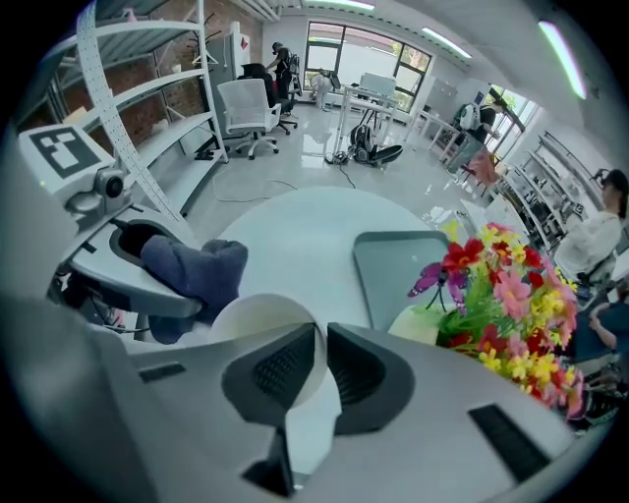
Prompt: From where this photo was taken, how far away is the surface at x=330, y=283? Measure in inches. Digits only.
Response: 8.1

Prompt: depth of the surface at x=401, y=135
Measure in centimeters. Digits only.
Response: 258.5

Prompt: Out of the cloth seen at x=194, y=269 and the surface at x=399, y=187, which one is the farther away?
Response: surface at x=399, y=187

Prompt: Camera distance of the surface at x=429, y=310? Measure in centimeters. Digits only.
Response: 12.7

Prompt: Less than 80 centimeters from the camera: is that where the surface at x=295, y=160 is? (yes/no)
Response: no

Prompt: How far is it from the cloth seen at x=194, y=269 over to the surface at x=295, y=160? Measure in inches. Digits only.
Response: 67.5

